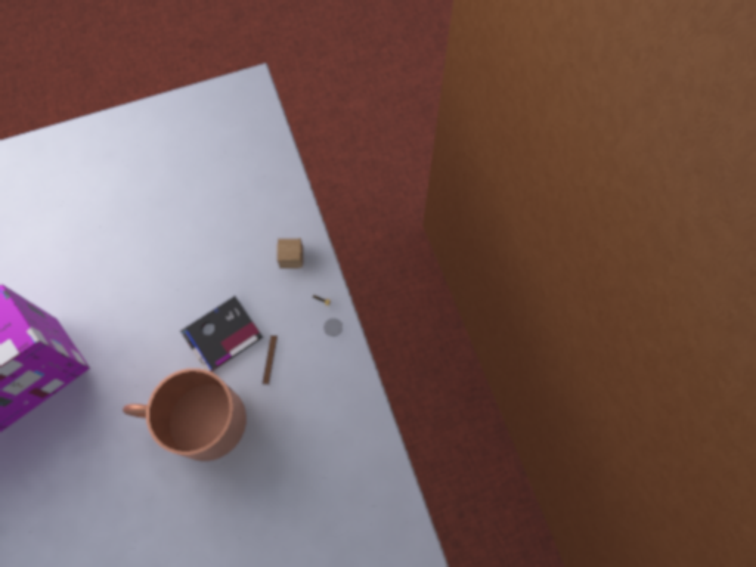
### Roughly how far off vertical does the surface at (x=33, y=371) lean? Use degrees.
0 degrees.

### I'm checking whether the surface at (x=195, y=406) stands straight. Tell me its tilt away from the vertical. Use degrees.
90 degrees.

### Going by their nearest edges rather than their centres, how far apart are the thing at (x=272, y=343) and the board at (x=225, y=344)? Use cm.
0.8 centimetres.

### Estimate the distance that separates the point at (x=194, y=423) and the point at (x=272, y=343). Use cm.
12.8 centimetres.

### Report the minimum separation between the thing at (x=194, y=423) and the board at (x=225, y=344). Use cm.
1.0 centimetres.

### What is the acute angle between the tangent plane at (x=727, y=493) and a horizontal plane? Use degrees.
90 degrees.

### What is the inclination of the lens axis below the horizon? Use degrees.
70 degrees.

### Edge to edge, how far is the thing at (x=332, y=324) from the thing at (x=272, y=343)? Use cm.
5.6 centimetres.

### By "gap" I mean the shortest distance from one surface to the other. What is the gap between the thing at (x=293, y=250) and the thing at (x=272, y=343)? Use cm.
8.7 centimetres.

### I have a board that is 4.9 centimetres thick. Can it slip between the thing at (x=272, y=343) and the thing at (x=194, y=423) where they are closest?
Nope.

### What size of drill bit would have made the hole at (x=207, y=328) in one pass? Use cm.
1.6 centimetres.

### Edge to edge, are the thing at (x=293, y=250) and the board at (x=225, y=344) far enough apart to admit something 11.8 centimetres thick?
Nope.

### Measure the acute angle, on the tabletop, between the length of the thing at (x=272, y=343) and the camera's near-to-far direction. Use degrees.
8 degrees.

